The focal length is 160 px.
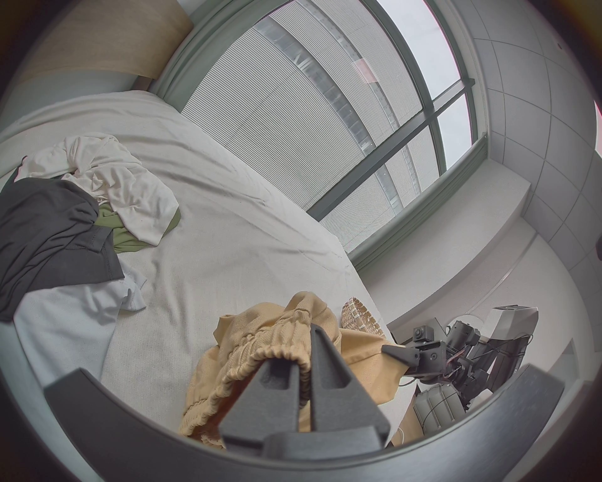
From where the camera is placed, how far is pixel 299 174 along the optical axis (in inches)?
51.00

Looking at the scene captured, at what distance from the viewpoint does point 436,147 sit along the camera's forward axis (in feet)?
4.275

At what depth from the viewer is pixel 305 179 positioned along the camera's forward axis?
133.5 centimetres

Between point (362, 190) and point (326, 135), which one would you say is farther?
point (362, 190)

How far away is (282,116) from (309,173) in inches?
19.83

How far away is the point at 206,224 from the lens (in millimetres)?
367

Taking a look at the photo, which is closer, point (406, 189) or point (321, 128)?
point (321, 128)

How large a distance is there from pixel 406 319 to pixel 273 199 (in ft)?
6.900

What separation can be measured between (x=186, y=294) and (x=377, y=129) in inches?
65.69

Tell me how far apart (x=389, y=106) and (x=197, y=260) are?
172.5 centimetres

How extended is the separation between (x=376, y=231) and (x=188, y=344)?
1.934 m

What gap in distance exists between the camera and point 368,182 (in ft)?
4.570

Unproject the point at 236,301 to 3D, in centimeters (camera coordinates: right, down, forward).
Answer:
(-12.8, 12.1, 30.1)

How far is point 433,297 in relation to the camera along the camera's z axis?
59.37 inches

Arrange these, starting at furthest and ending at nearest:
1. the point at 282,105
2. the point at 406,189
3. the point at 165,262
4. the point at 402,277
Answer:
the point at 402,277
the point at 406,189
the point at 282,105
the point at 165,262

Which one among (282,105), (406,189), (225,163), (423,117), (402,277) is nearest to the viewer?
(225,163)

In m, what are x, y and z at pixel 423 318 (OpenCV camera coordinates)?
(1.640, 1.032, 1.703)

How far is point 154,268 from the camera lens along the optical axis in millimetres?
208

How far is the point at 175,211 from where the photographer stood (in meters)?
0.287

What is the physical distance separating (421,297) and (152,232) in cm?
216.0

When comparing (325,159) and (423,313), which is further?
(423,313)

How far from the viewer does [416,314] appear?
172.6cm

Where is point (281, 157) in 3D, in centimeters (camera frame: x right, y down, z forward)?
(-14.5, -63.7, 115.6)
